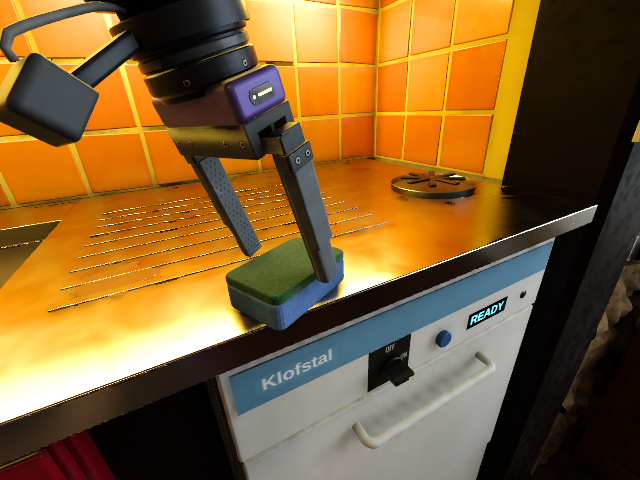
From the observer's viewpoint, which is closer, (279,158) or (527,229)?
(279,158)

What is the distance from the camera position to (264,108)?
15.7 centimetres

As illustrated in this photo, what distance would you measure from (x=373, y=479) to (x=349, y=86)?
0.91 m

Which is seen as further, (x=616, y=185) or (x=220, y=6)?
(x=616, y=185)

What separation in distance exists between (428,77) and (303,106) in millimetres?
324

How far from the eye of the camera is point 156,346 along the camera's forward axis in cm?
21.6

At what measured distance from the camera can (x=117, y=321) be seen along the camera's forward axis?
0.802 feet

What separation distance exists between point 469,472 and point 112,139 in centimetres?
113.2

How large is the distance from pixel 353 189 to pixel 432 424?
17.61 inches

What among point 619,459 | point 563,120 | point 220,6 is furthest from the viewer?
point 619,459

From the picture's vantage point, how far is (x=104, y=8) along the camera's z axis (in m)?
0.12

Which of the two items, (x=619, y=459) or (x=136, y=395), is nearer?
(x=136, y=395)

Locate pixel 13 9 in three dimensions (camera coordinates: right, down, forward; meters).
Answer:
(-0.530, -0.399, 0.501)

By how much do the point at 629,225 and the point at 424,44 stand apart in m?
0.57

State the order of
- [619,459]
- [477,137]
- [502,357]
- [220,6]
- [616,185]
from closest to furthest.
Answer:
[220,6]
[616,185]
[502,357]
[477,137]
[619,459]

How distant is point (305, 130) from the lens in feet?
2.69

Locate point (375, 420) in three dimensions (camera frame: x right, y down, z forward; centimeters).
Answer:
(7.7, 24.9, 39.9)

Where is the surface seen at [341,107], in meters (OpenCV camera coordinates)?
(0.063, -0.388, 0.847)

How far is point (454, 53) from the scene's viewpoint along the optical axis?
0.63m

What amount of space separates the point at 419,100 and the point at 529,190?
0.36 metres

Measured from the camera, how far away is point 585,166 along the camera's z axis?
0.46m

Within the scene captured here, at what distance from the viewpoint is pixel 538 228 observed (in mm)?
383

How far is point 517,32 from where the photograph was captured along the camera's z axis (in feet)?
1.72
